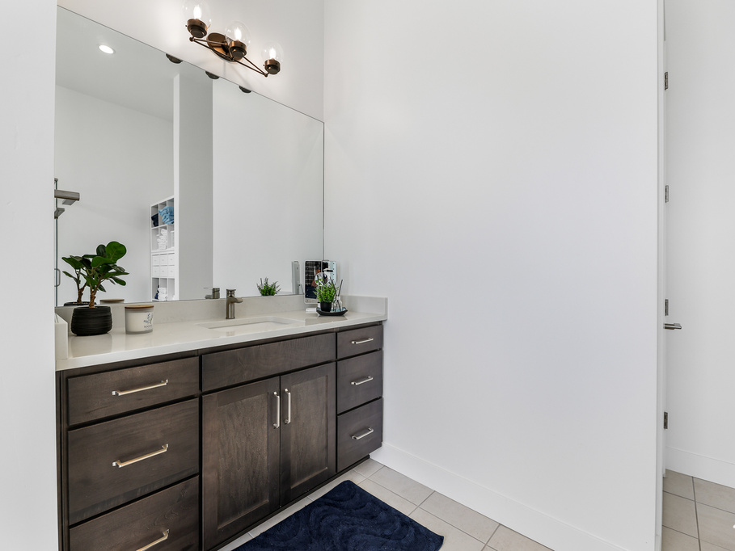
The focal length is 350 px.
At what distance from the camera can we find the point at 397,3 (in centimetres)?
205

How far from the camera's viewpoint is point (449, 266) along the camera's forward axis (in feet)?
6.07

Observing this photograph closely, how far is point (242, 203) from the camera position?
6.85 ft

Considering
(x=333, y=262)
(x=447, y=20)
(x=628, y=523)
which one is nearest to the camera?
(x=628, y=523)

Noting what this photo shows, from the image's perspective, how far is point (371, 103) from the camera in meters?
2.19

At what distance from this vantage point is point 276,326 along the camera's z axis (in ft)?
5.84

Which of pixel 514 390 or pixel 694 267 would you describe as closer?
pixel 514 390

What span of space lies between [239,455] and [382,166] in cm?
166

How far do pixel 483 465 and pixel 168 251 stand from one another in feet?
6.16

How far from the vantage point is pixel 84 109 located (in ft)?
4.89

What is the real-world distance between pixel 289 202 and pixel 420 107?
990 millimetres

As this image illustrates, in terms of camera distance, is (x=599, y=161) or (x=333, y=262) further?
(x=333, y=262)

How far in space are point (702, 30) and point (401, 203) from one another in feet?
5.89

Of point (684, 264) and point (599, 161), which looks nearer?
point (599, 161)

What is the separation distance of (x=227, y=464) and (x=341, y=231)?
148 cm

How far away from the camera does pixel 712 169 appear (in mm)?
1904

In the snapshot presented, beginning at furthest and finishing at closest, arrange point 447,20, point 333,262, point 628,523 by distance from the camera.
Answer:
point 333,262 → point 447,20 → point 628,523

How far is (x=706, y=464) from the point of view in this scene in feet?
6.39

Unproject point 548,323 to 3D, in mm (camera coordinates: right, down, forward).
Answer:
(779, 208, 1557)

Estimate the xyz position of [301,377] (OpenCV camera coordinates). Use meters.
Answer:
(-0.31, 0.48, 1.65)

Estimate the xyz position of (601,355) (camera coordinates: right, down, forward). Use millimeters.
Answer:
(926, 319, 1436)

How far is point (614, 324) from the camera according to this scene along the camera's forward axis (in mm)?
1409

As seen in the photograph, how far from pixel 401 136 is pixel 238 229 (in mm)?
1093
